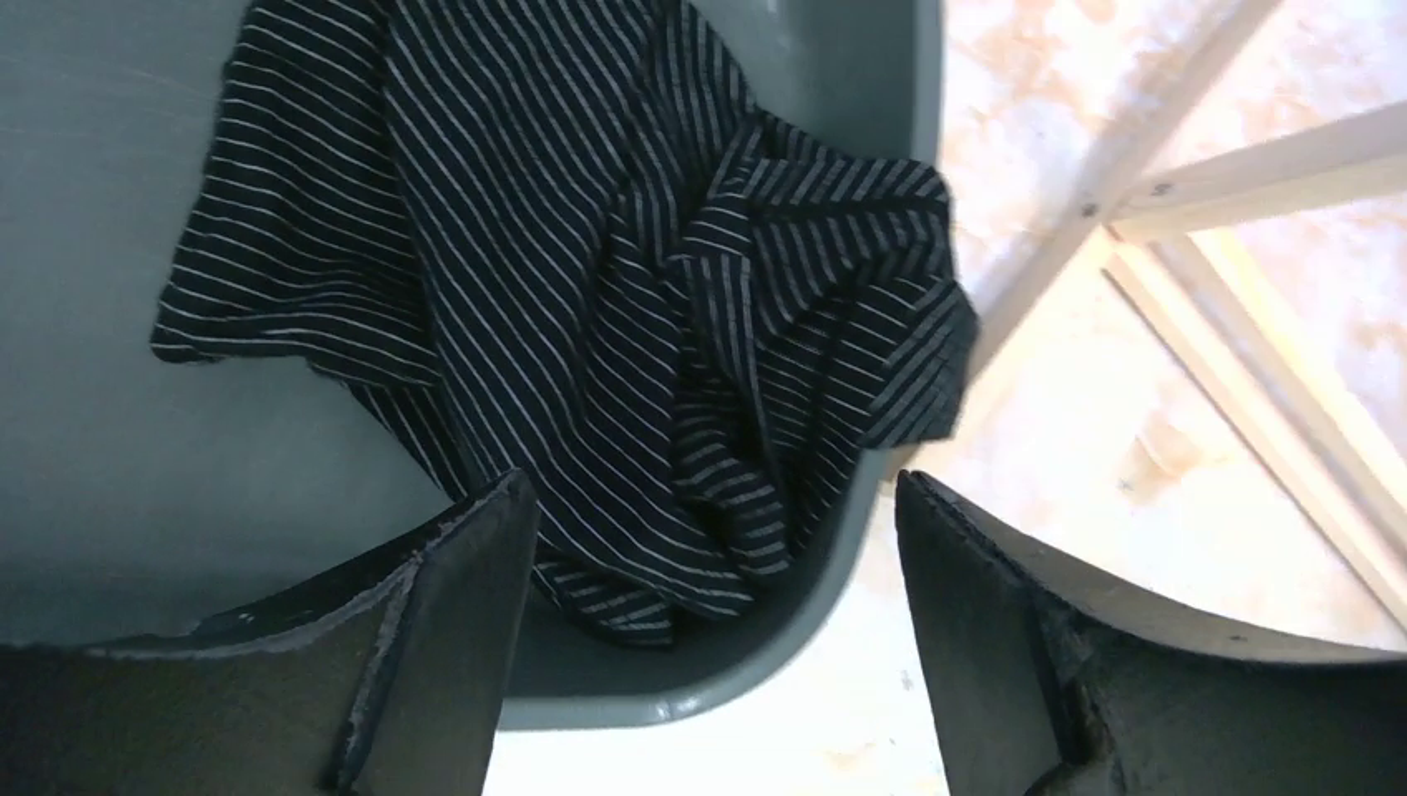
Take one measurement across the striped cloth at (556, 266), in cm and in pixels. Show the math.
Real size ≈ 19.0 cm
Edge pixels: (231, 59), (857, 457)
Size in pixels = √((857 − 231)² + (457 − 59)²) = 742 px
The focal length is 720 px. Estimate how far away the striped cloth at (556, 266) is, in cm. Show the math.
Distance = focal length × real size ÷ size in pixels = 720 × 19.0 ÷ 742 = 18.4 cm
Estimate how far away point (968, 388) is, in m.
0.248
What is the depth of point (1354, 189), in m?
0.186
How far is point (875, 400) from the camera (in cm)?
18.8
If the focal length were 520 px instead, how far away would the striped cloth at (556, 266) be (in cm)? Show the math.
Distance = focal length × real size ÷ size in pixels = 520 × 19.0 ÷ 742 = 13.3 cm
